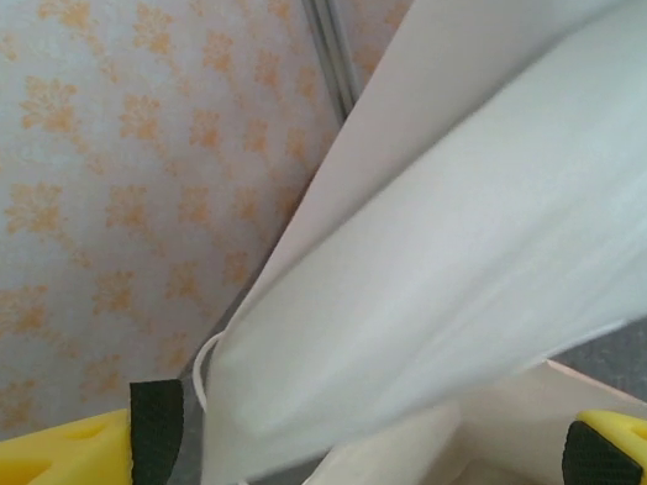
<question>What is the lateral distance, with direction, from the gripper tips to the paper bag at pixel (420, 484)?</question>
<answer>44 millimeters to the right</answer>
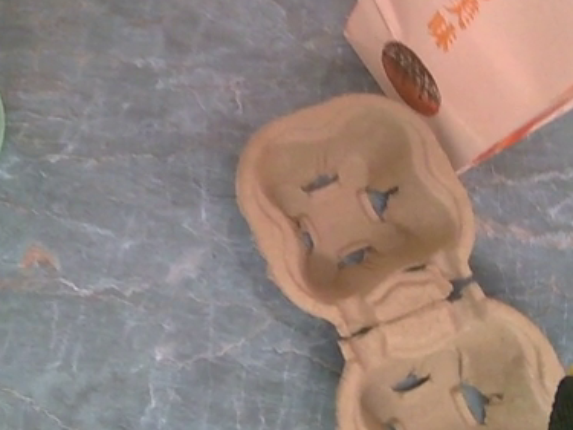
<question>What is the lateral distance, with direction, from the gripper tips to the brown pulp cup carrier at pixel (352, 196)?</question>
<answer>51 millimeters to the right</answer>
